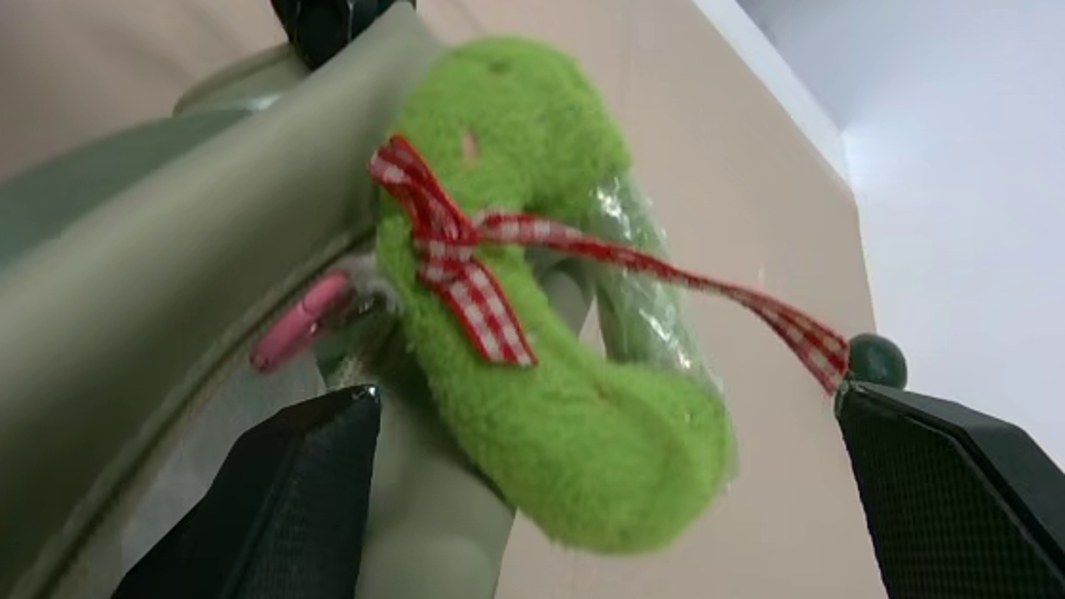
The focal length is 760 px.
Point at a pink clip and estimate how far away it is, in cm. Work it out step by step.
Location: (295, 329)
Edge pixels: (257, 369), (347, 279)
Size in the image = sqrt((347 - 257)**2 + (369 - 279)**2) = 127 px
Real size ~ 1.9 cm
Depth = focal length * real size / size in the image = 760 * 1.9 / 127 = 11.4 cm
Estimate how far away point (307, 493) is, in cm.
7.4
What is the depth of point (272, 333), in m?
0.110
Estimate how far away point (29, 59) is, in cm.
23.0
